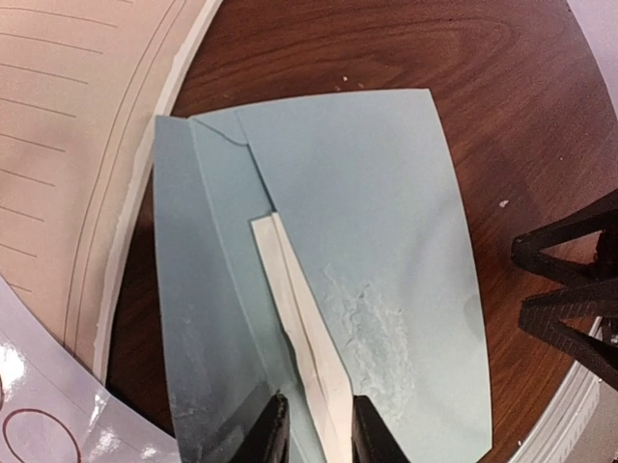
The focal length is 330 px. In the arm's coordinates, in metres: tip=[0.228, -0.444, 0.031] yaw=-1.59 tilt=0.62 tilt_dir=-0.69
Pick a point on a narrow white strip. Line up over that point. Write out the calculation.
Narrow white strip: at (324, 378)
Going straight down, the gripper lands at: (299, 388)
Error right in the image ≈ 0.011 m
Error up in the image ≈ 0.002 m
Image right, in the arm's axes = (cos(yaw), sin(yaw)) = (cos(-1.59), sin(-1.59)) = (-0.019, -1.000)
Image up, in the arm's axes = (-sin(yaw), cos(yaw)) = (1.000, -0.019)
Move = error right × image right + error up × image up = 0.011 × (-0.019, -1.000) + 0.002 × (1.000, -0.019) = (0.002, -0.011) m
New position = tip + move = (0.228, -0.444) + (0.002, -0.011) = (0.230, -0.455) m
Distance to move = √(0.002² + (-0.011)²) = 0.011 m
Lined up already (within 0.02 m)? 0.011 < 0.02, so yes
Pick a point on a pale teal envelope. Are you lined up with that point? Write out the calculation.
Pale teal envelope: at (352, 168)
Going straight down, the gripper lands at: (299, 388)
Error right in the image ≈ 0.022 m
Error up in the image ≈ 0.082 m
Image right, in the arm's axes = (cos(yaw), sin(yaw)) = (cos(-1.59), sin(-1.59)) = (-0.019, -1.000)
Image up, in the arm's axes = (-sin(yaw), cos(yaw)) = (1.000, -0.019)
Move = error right × image right + error up × image up = 0.022 × (-0.019, -1.000) + 0.082 × (1.000, -0.019) = (0.082, -0.024) m
New position = tip + move = (0.228, -0.444) + (0.082, -0.024) = (0.310, -0.468) m
Distance to move = √(0.082² + (-0.024)²) = 0.085 m
Lined up (within 0.02 m)? 0.085 ≥ 0.02, so no
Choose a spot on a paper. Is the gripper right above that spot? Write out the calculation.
Paper: at (59, 417)
Going straight down, the gripper lands at: (299, 388)
Error right in the image ≈ -0.089 m
Error up in the image ≈ -0.010 m
Image right, in the arm's axes = (cos(yaw), sin(yaw)) = (cos(-1.59), sin(-1.59)) = (-0.019, -1.000)
Image up, in the arm's axes = (-sin(yaw), cos(yaw)) = (1.000, -0.019)
Move = error right × image right + error up × image up = -0.089 × (-0.019, -1.000) + (-0.010) × (1.000, -0.019) = (-0.008, 0.089) m
New position = tip + move = (0.228, -0.444) + (-0.008, 0.089) = (0.220, -0.355) m
Distance to move = √((-0.008)² + 0.089²) = 0.089 m
Lined up (within 0.02 m)? 0.089 ≥ 0.02, so no
